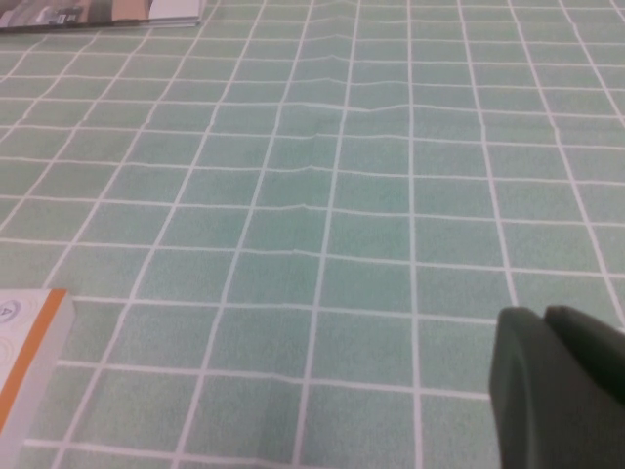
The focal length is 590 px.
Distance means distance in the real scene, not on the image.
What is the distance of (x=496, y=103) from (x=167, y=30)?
32.1 cm

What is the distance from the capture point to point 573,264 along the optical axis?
0.314 metres

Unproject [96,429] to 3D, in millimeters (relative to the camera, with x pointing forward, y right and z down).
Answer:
(252, -88, 80)

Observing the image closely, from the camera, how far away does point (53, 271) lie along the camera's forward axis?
32.7 cm

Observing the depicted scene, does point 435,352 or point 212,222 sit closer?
point 435,352

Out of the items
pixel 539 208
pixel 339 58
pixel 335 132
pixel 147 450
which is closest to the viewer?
pixel 147 450

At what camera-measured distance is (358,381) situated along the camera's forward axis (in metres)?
0.263

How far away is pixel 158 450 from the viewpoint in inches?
9.57

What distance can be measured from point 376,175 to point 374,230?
5.5cm

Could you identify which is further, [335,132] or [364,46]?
[364,46]

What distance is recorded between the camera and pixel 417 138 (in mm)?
412

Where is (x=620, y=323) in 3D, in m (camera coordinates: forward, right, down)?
(0.283, 0.150, 0.039)

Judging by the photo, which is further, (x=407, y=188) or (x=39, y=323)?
(x=407, y=188)

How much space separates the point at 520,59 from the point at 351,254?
0.278 metres

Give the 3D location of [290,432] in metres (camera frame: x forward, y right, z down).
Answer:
(0.247, -0.006, 0.080)

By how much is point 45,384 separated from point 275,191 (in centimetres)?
17.2

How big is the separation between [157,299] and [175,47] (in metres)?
0.320

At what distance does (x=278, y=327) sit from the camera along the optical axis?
0.289 metres

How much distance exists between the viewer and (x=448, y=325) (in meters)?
0.286

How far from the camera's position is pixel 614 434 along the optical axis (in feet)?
0.234

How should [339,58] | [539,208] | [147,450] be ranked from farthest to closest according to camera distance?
[339,58] → [539,208] → [147,450]

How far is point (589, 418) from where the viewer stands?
0.247 ft

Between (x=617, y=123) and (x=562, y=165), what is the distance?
2.86 inches
